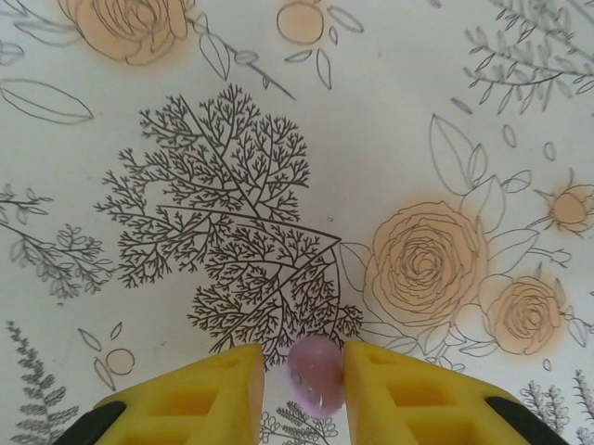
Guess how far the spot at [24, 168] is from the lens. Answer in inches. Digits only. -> 3.4
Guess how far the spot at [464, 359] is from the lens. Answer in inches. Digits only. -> 4.6
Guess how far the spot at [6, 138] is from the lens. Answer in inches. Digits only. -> 3.4
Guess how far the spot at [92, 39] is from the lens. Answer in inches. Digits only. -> 3.4
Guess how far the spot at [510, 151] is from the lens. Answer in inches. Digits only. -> 4.4
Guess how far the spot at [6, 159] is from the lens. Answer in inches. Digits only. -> 3.4
